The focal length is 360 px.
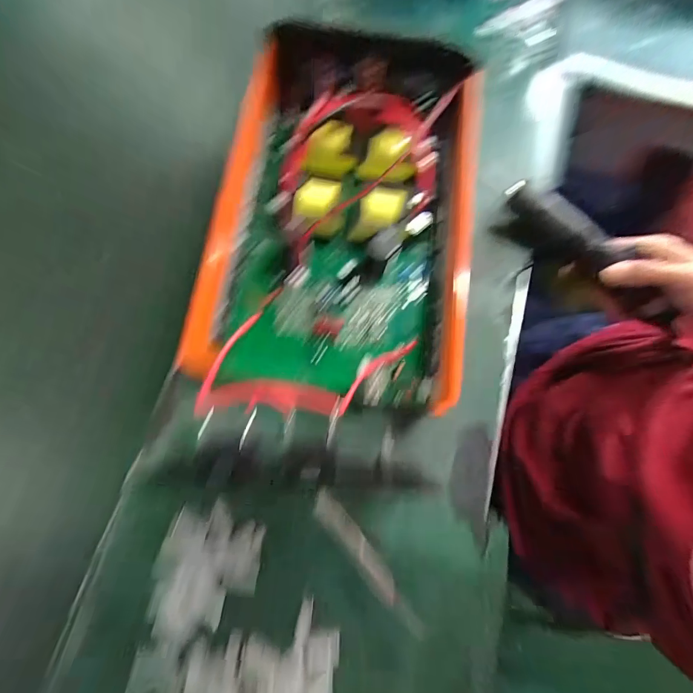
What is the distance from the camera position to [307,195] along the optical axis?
29.4cm

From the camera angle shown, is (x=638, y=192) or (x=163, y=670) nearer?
(x=163, y=670)

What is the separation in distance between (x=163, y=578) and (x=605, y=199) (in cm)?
94.8

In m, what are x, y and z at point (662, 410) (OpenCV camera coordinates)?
(0.272, 0.054, 0.330)

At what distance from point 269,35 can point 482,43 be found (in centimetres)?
24.8

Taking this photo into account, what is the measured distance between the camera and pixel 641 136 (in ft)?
2.169

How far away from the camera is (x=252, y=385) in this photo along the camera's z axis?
248 mm

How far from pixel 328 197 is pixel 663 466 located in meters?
0.368

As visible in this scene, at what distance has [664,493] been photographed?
0.326 m

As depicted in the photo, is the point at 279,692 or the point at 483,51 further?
the point at 483,51

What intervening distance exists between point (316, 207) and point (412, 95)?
14.2 cm

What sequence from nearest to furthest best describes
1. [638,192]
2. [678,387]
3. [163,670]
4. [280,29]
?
[163,670] → [280,29] → [678,387] → [638,192]

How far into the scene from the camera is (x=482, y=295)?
1.150 ft

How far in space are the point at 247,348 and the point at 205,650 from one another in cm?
22.3

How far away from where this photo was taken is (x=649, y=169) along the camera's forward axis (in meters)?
0.720

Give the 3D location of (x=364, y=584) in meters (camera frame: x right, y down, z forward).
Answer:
(0.011, 0.181, 0.284)

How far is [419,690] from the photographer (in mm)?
270

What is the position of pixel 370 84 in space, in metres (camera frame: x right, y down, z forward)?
(0.018, -0.232, 0.310)

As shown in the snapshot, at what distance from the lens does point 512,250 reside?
358 millimetres

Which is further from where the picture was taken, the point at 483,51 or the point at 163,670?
the point at 483,51

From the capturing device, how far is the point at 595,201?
75.3 cm

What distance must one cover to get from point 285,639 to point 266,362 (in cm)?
20.7

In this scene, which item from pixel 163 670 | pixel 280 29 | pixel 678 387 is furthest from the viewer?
pixel 678 387
